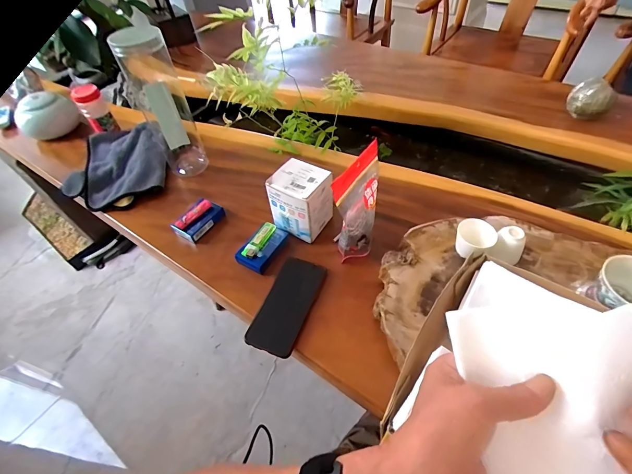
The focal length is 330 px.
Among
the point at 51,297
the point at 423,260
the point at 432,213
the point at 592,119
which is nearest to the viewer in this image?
the point at 423,260

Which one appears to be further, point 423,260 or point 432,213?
point 432,213

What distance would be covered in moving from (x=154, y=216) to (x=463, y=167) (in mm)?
806

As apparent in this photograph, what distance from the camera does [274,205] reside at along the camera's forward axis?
582mm

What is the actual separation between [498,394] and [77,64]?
1554 millimetres

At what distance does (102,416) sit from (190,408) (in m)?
0.303

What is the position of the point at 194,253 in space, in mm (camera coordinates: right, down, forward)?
(-231, 31, 621)

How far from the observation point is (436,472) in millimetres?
215

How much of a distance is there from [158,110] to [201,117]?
44.1 centimetres

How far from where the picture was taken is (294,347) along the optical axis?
0.484 metres

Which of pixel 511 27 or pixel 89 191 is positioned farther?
pixel 511 27

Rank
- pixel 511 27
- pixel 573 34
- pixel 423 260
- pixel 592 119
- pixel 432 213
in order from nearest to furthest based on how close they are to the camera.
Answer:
pixel 423 260
pixel 432 213
pixel 592 119
pixel 573 34
pixel 511 27

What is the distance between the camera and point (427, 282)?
19.31 inches

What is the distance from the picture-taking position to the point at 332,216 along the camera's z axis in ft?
2.122

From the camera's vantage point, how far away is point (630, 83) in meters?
1.156

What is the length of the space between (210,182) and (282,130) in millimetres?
225

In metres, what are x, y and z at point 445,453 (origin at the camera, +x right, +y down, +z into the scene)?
(0.086, 0.144, 0.217)

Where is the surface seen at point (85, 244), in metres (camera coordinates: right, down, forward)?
(-1.078, 0.033, 1.524)

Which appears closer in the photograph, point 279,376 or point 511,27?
point 279,376

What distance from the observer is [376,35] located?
6.071 feet

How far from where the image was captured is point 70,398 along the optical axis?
126.8cm

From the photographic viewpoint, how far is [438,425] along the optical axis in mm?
227

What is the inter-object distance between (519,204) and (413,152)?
1.217ft
